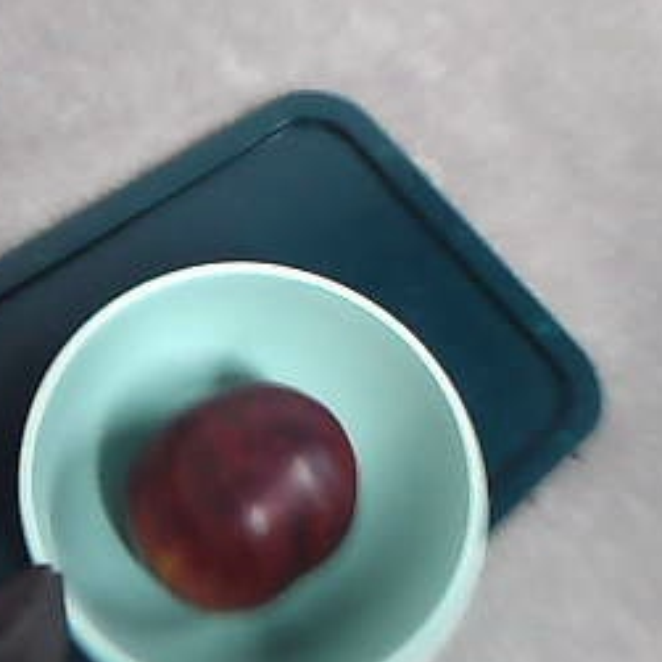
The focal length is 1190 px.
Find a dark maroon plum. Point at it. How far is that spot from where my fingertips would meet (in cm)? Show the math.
Where the fingertips would meet: pixel (411, 592), depth ≈ 12.3 cm
Dark maroon plum: pixel (243, 489), depth ≈ 31.1 cm
Forward = object depth - fingertip depth = 31.1 - 12.3 = 18.8 cm
Right of the fingertips ≈ -4.2 cm
Down from the fingertips ≈ 1.8 cm
Total distance = sqrt(forward^2 + right^2 + down^2) = sqrt(18.8^2 + (-4.2)^2 + 1.8^2) = 19.3 cm
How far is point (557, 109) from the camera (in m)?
0.478
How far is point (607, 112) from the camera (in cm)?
48.6
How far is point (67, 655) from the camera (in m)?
0.329
